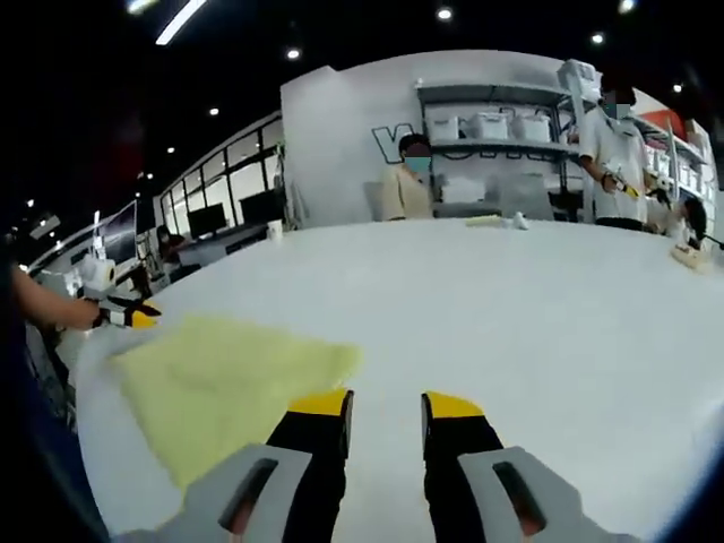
1. Given point (x=565, y=369) and point (x=414, y=141), return the one farther from the camera.
point (x=414, y=141)
2. Can you see whether point (x=468, y=183) or point (x=182, y=181) is farther from the camera?
point (x=182, y=181)
3. What distance separates point (x=354, y=278) from the camera (cm)? Leave out the unit.
45
4. Work out how far point (x=286, y=233) is from the camera's viewpoint. In cm, please. Leave out the unit.
122
5. If you stretched a string from point (x=286, y=233) straight to point (x=182, y=181), how long would it be (cm)? Leave out the unit.
573
